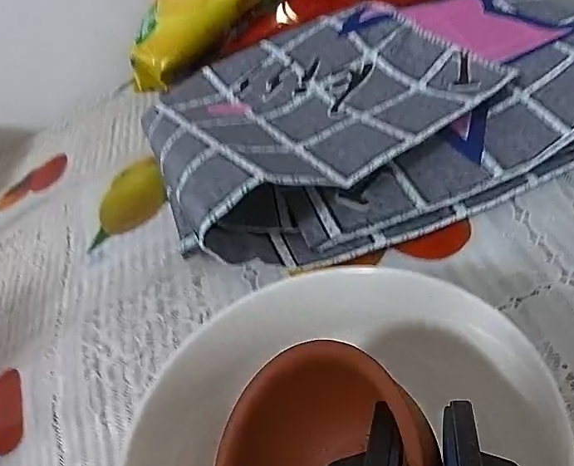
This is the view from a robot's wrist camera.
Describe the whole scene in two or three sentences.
A white dish holding a brown, rounded object sits on a white textured tablecloth with red and yellow-green printed shapes. Behind it is a folded grey cloth with white grid lines and pink and purple patterns, and shiny yellow and red packaging is partly visible at the top. Dark gripper tips show at the bottom edge.

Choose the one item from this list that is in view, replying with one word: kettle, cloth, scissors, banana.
Cloth

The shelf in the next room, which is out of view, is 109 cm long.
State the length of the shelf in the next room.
109 cm

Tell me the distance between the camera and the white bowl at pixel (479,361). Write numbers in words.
thirteen centimetres

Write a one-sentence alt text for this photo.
A brown, rounded object sits in a white dish on a patterned tablecloth, with a folded grey checked cloth behind it.

